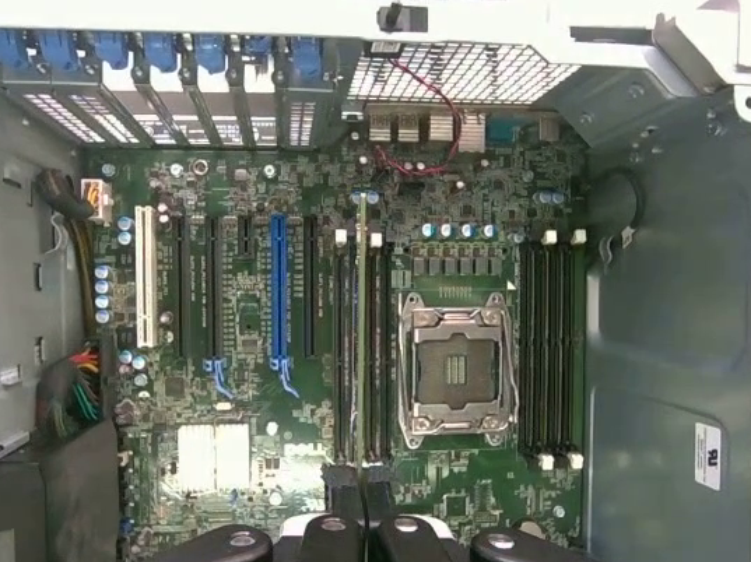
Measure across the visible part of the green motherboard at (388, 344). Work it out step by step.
Actual size ≈ 30.6 cm
Edge pixels: (117, 357), (583, 336)
Apparent size = √((583 − 117)² + (357 − 336)²) = 466 px
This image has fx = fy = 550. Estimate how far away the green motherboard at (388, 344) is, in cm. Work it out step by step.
Depth = focal length × actual size ÷ apparent size = 550 × 30.6 ÷ 466 = 36.1 cm
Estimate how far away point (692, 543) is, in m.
0.27
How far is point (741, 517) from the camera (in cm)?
23.8
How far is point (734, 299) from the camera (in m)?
0.24
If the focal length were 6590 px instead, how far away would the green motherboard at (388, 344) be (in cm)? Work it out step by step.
Depth = focal length × actual size ÷ apparent size = 6590 × 30.6 ÷ 466 = 432.7 cm
